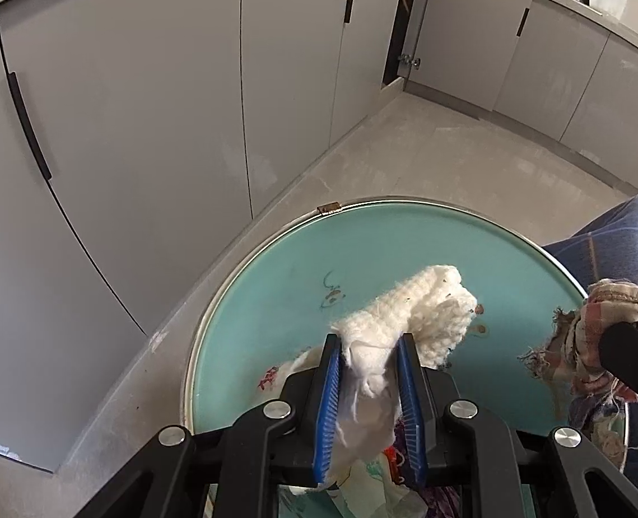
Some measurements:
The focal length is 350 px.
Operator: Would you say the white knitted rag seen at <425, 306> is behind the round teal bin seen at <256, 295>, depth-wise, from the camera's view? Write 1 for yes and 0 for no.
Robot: 0
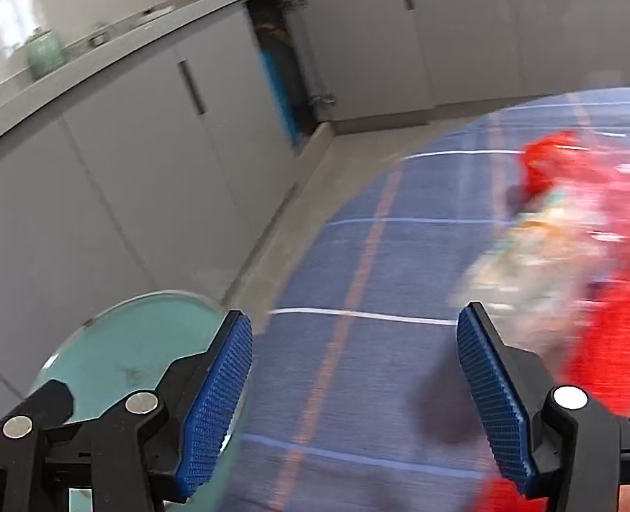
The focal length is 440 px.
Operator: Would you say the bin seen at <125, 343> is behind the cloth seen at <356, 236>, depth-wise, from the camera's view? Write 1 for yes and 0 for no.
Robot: 1
